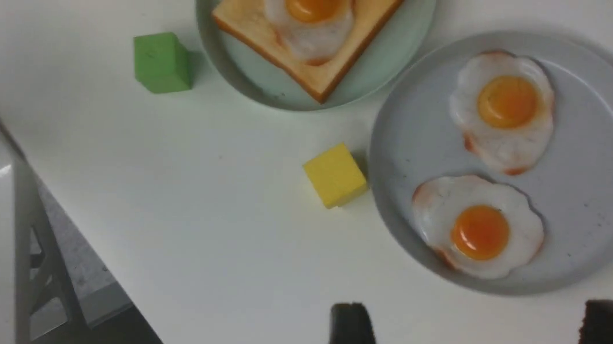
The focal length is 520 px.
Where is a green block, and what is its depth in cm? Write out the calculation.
Location: (161, 53)
Opposite edges: (157, 34), (165, 93)
Apparent size = sqrt((165 - 157)^2 + (93 - 34)^2) = 60 px
True size ≈ 4.8 cm
Distance = focal length * true size / apparent size = 520 * 4.8 / 60 = 41.6 cm
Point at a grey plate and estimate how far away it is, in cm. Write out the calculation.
Location: (571, 186)
Opposite edges: (496, 32), (496, 293)
Apparent size = 293 - 32 = 261 px
True size ≈ 18.9 cm
Distance = focal length * true size / apparent size = 520 * 18.9 / 261 = 37.7 cm
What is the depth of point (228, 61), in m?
0.441
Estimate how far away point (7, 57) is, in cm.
49.4
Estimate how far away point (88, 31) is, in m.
0.479
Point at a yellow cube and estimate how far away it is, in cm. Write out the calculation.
Location: (336, 176)
Opposite edges: (322, 153), (350, 201)
Apparent size = sqrt((350 - 322)^2 + (201 - 153)^2) = 56 px
True size ≈ 4.1 cm
Distance = focal length * true size / apparent size = 520 * 4.1 / 56 = 38.1 cm
